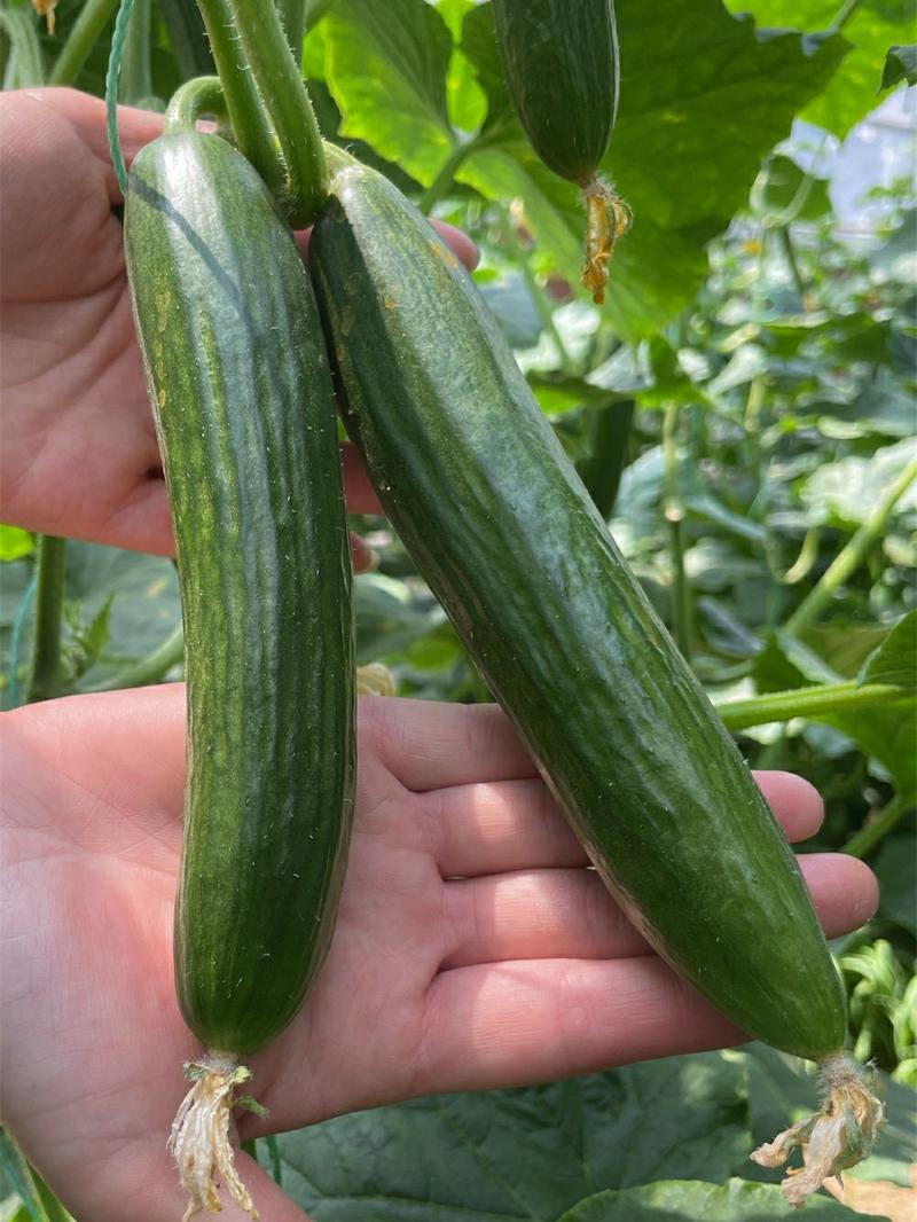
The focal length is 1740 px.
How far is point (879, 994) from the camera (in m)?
0.49
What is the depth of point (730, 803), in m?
0.33
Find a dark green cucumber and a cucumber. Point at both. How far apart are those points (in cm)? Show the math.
Dark green cucumber: pixel (250, 580), depth ≈ 32.1 cm
Cucumber: pixel (561, 624), depth ≈ 33.1 cm
Offset across the image ≈ 5.8 cm
Depth offset = 33.1 - 32.1 = 1.0 cm
Total distance = √(offset across the image² + depth offset²) = √(5.8² + 1.0²) = 5.9 cm
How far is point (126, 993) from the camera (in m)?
0.33
